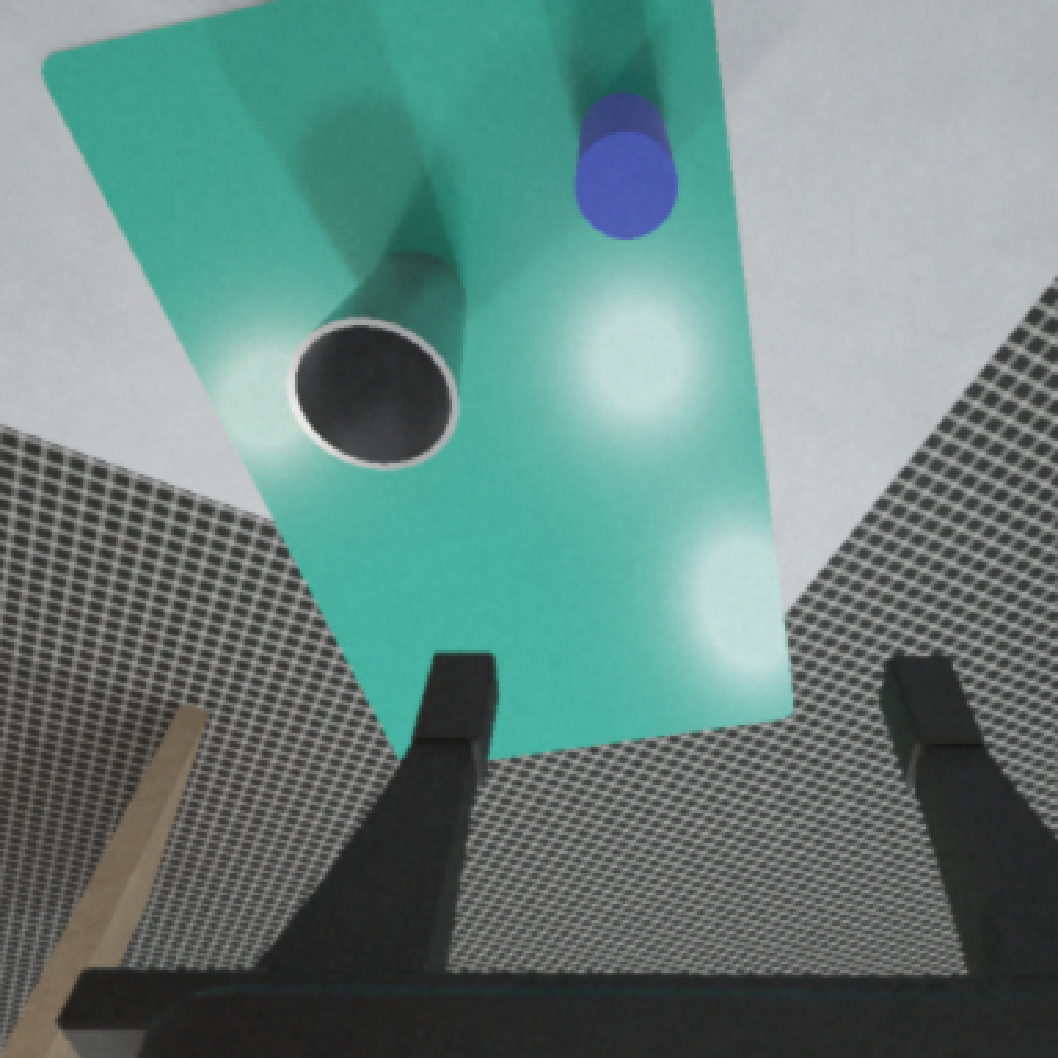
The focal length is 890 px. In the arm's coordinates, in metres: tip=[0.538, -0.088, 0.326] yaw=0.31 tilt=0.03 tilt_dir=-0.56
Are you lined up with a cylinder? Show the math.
Cylinder: pixel (624, 166)
Spot straight below the gripper: (638, 182)
Error right in the image ≈ -0.005 m
Error up in the image ≈ 0.006 m
Image right, in the arm's axes = (cos(yaw), sin(yaw)) = (cos(0.31), sin(0.31)) = (0.952, 0.305)
Image up, in the arm's axes = (-sin(yaw), cos(yaw)) = (-0.305, 0.952)
Move = error right · image right + error up · image up = -0.005 · (0.952, 0.305) + 0.006 · (-0.305, 0.952) = (-0.007, 0.004) m
Target = tip + move = (0.538, -0.088) + (-0.007, 0.004) = (0.531, -0.084) m
Distance to move = √((-0.007)² + 0.004²) = 0.008 m
Lined up (within 0.02 m)? 0.008 < 0.02, so yes
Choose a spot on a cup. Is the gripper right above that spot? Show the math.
Cup: pixel (384, 373)
Spot straight below the gripper: (638, 182)
Error right in the image ≈ -0.123 m
Error up in the image ≈ -0.100 m
Image right, in the arm's axes = (cos(yaw), sin(yaw)) = (cos(0.31), sin(0.31)) = (0.952, 0.305)
Image up, in the arm's axes = (-sin(yaw), cos(yaw)) = (-0.305, 0.952)
Move = error right · image right + error up · image up = -0.123 · (0.952, 0.305) + (-0.100) · (-0.305, 0.952) = (-0.087, -0.133) m
Target = tip + move = (0.538, -0.088) + (-0.087, -0.133) = (0.451, -0.221) m
Distance to move = √((-0.087)² + (-0.133)²) = 0.159 m
Lined up (within 0.02 m)? 0.159 ≥ 0.02, so no
